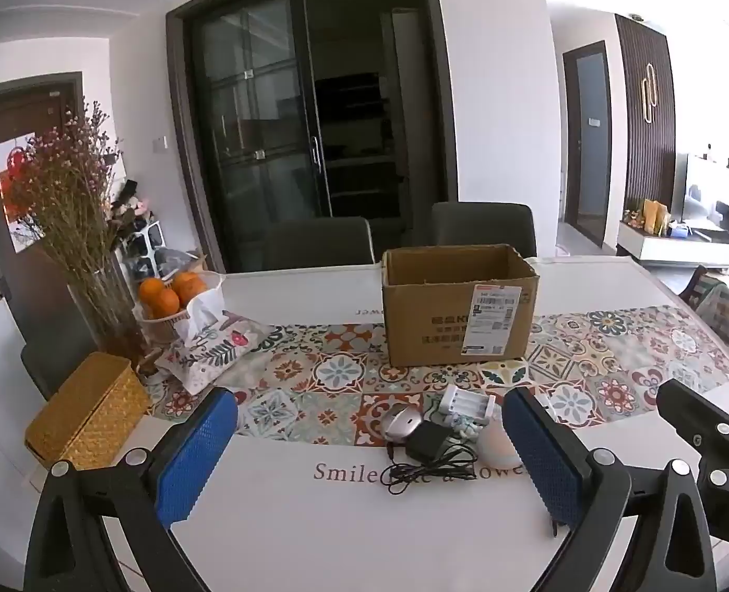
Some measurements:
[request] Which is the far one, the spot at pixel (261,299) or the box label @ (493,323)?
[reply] The spot at pixel (261,299)
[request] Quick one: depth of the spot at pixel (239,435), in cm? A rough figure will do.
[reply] 42 centimetres
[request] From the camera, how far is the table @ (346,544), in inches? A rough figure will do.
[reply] 11 inches
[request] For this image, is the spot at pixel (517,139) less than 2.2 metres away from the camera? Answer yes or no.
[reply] Yes
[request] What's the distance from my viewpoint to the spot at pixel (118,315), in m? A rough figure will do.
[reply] 0.53 metres
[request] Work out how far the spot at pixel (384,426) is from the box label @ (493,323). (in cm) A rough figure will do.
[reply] 22 centimetres
